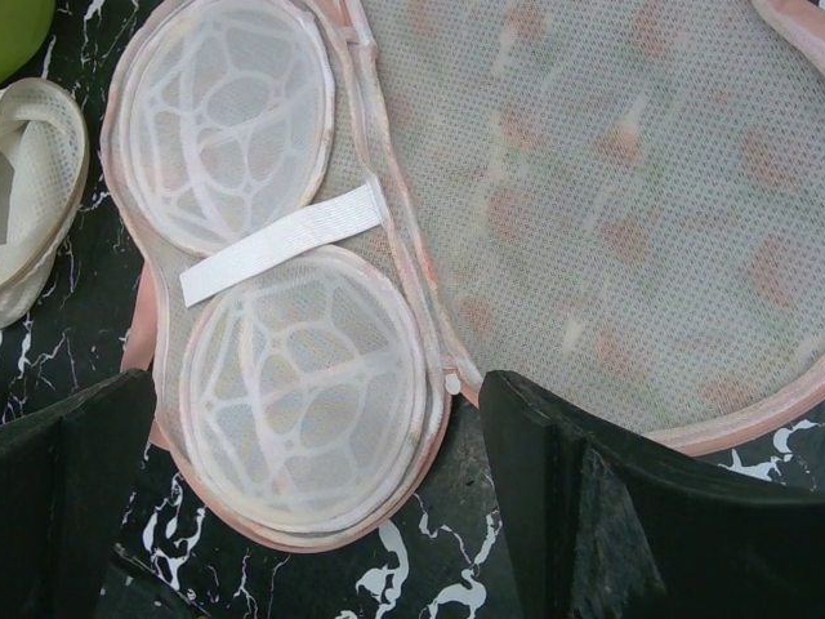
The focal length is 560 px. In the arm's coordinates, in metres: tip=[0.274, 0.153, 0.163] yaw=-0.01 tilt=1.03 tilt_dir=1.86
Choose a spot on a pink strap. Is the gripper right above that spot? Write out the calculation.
Pink strap: pixel (138, 355)
Going straight down, the gripper lands at: (443, 371)
Gap right in the image ~ -0.195 m
Gap up in the image ~ 0.009 m
Image right, in the arm's axes = (cos(yaw), sin(yaw)) = (cos(-0.01), sin(-0.01)) = (1.000, -0.010)
Image up, in the arm's axes = (-sin(yaw), cos(yaw)) = (0.010, 1.000)
Move = gap right * image right + gap up * image up = -0.195 * (1.000, -0.010) + 0.009 * (0.010, 1.000) = (-0.195, 0.011) m
Goal = tip + move = (0.274, 0.153) + (-0.195, 0.011) = (0.079, 0.164) m
Distance to move = sqrt((-0.195)**2 + 0.011**2) = 0.195 m
Lined up (within 0.02 m)? 0.195 >= 0.02, so no
